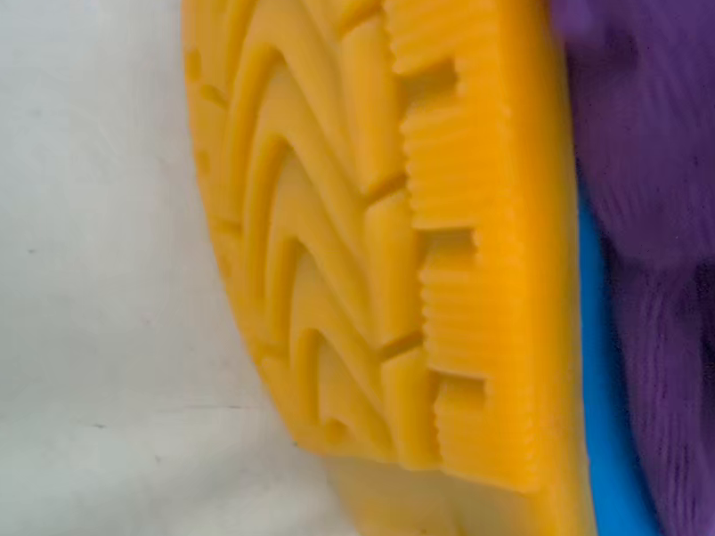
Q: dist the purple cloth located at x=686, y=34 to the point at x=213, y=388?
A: Approx. 106 millimetres.
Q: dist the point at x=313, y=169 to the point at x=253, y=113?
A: Approx. 17 millimetres.
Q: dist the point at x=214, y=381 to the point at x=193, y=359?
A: Approx. 6 millimetres.
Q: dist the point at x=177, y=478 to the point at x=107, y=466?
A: Approx. 11 millimetres.
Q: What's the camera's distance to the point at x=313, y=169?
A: Approx. 84 millimetres.
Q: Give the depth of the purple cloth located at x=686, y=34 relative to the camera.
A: Approx. 54 millimetres.
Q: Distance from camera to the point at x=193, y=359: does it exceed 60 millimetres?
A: Yes.
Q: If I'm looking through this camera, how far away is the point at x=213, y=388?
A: Approx. 131 millimetres.
